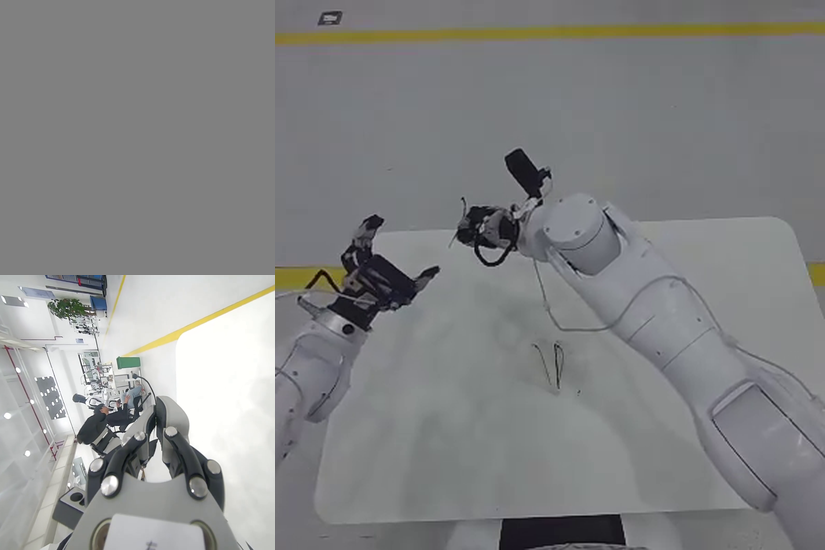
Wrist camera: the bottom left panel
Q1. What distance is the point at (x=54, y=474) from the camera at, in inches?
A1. 243.4

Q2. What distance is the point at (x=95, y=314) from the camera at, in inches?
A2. 171.3

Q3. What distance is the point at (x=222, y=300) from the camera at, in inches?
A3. 28.6

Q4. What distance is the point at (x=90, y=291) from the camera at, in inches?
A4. 140.9

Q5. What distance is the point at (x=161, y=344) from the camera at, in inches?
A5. 64.1

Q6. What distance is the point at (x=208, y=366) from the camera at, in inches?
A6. 11.3

